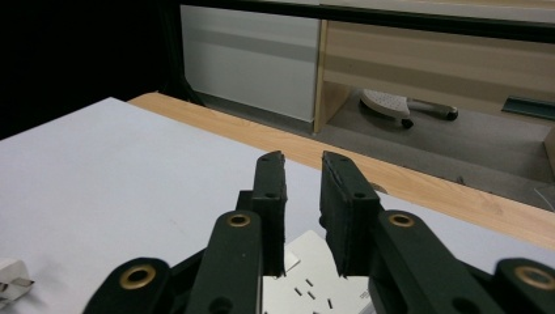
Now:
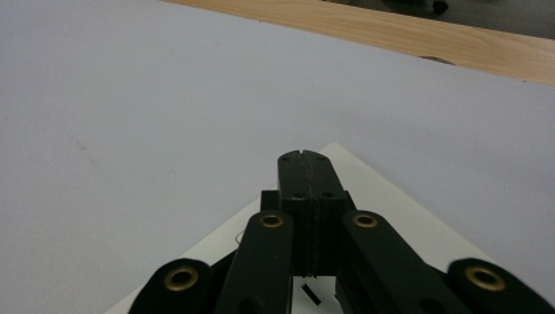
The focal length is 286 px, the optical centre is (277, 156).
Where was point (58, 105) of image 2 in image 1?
[155, 196]
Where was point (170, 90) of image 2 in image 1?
[222, 193]
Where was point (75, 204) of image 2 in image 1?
[175, 253]
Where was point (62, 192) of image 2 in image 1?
[167, 247]
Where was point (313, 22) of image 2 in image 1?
[303, 154]
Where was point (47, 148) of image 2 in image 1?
[154, 221]
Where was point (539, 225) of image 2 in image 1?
hidden
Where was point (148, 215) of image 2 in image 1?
hidden
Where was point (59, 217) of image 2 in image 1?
[168, 259]
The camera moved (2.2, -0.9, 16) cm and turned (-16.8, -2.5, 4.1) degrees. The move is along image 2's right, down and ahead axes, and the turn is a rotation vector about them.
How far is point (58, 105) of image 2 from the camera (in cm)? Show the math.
Match in image 1: (155, 196)
Lens distortion: small
Without the rotation = (155, 196) rotated by (16.8, 2.5, -4.1) degrees = (170, 120)
Shift in x = 170 - 58 = 112 px
Pixels from centre = 170 - 277 = -107 px
Depth = (focal length * move right - pixels from centre * move ahead) / shift = (286 * 2.2 - (-107) * 16) / 112 = (629.2 - (-1712)) / 112 = 2341.2 / 112 = 20.9 cm
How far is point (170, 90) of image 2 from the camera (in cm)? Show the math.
Match in image 1: (222, 193)
Lens distortion: small
Without the rotation = (222, 193) rotated by (16.8, 2.5, -4.1) degrees = (235, 112)
Shift in x = 235 - 170 = 65 px
Pixels from centre = 235 - 277 = -42 px
Depth = (focal length * move right - pixels from centre * move ahead) / shift = (286 * 2.2 - (-42) * 16) / 65 = (629.2 - (-672)) / 65 = 1301.2 / 65 = 20.0 cm
